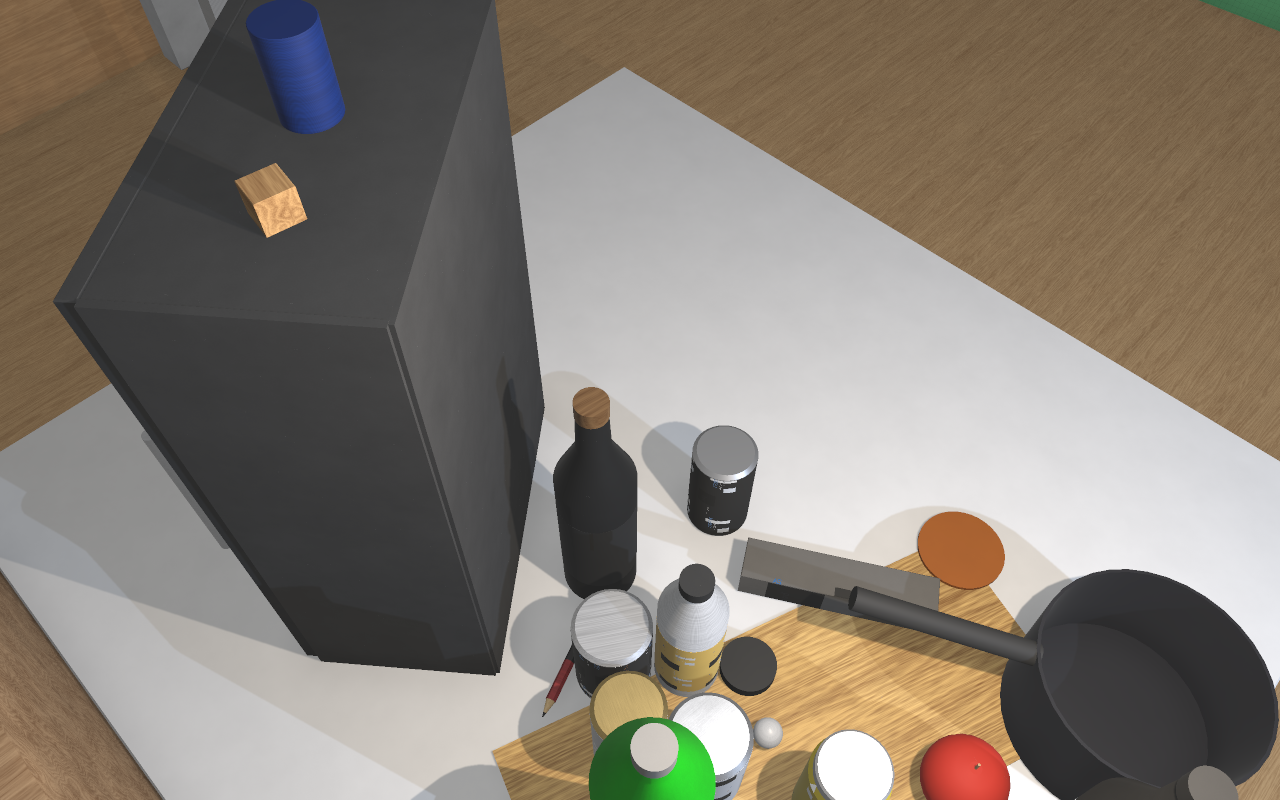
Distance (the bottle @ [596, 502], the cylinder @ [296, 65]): 42.5 cm
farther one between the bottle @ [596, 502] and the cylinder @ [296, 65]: The bottle
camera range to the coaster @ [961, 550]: 103.2 cm
